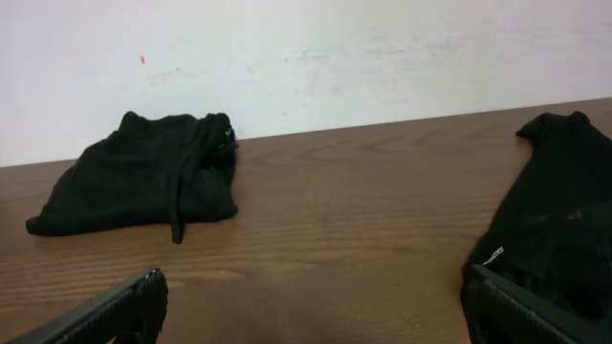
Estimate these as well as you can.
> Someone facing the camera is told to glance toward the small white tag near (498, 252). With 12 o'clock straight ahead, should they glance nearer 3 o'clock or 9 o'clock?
9 o'clock
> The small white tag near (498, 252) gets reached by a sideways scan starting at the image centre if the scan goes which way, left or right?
right
